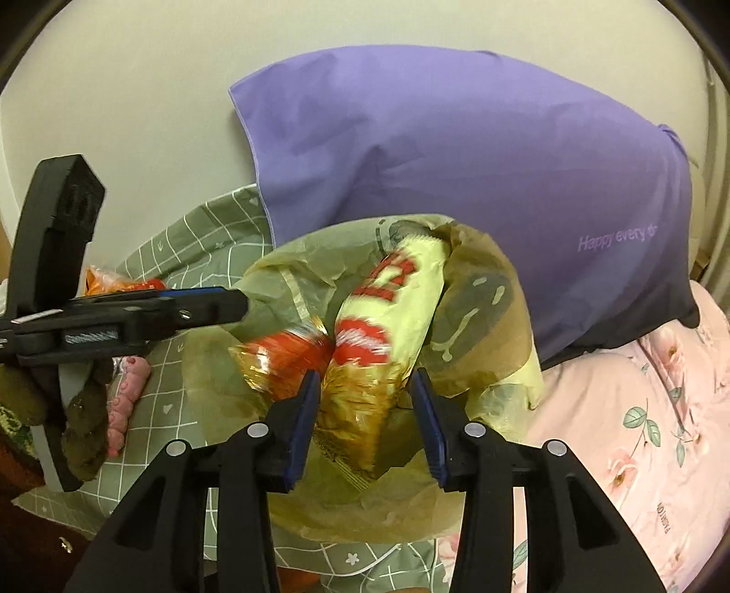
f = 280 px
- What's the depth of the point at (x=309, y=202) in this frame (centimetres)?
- It's roughly 28.4 cm from the lens.
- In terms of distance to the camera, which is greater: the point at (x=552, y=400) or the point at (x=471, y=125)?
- The more distant is the point at (x=552, y=400).
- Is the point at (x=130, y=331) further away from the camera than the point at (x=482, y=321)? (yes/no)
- No
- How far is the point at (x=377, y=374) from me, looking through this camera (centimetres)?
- Approximately 14.2 cm.
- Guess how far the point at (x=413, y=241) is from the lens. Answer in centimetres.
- Maybe 18.5 cm.
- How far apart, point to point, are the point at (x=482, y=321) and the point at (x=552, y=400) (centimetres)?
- It comes to 36.3 cm.
